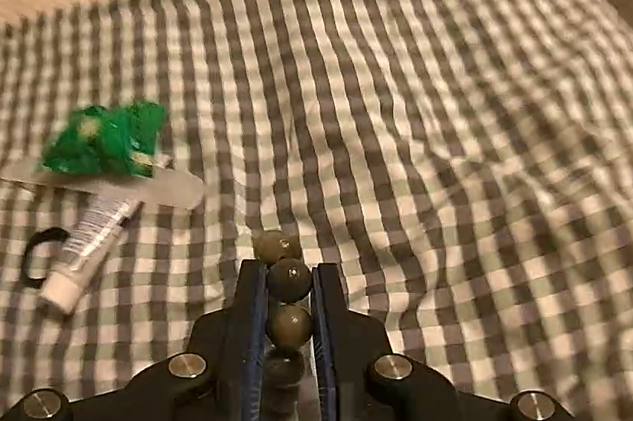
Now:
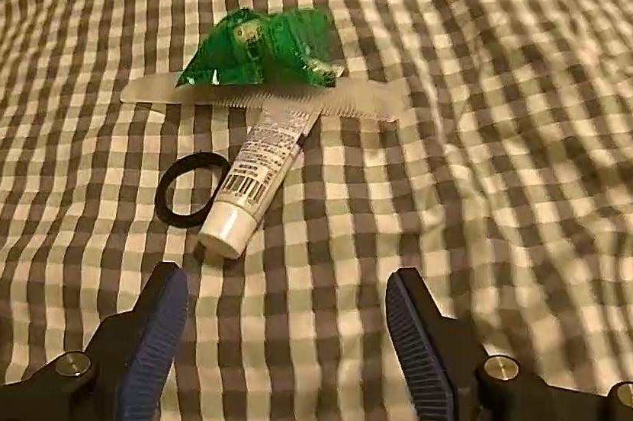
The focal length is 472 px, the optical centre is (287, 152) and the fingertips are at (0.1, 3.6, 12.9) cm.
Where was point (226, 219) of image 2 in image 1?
[57, 285]
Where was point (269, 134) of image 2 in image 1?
[98, 216]
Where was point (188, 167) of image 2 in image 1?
[44, 239]
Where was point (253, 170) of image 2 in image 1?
[80, 247]
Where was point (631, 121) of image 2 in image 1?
[421, 202]
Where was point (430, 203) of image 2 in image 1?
[214, 279]
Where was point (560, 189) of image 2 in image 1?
[339, 267]
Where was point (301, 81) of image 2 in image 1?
[126, 172]
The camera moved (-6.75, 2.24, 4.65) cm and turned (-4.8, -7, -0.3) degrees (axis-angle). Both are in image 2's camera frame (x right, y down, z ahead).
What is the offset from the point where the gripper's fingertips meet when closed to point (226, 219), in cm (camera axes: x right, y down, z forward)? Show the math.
In image 1: (57, 285)
Lens distortion: too large to triangulate
Depth by eye ~ 19.1 cm
Right of the camera = (x - centre x) * depth / focal length = (226 - 287) * 19.1 / 472 = -2.5 cm
Down from the camera = (y - centre y) * depth / focal length = (219 - 152) * 19.1 / 472 = 2.7 cm
From the fingertips = (right, down, depth) - fingertips = (-2.5, 2.7, 19.1) - (0.1, 3.6, 12.9) = (-2.6, -0.9, 6.2) cm
Between the fingers? no
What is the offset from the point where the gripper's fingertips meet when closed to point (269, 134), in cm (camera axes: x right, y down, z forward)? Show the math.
In image 1: (98, 216)
Lens distortion: too large to triangulate
Depth by eye ~ 21.7 cm
Right of the camera = (x - centre x) * depth / focal length = (269 - 287) * 21.7 / 472 = -0.8 cm
Down from the camera = (y - centre y) * depth / focal length = (134 - 152) * 21.7 / 472 = -0.8 cm
From the fingertips = (right, down, depth) - fingertips = (-0.8, -0.8, 21.7) - (0.1, 3.6, 12.9) = (-0.9, -4.4, 8.8) cm
Between the fingers? no
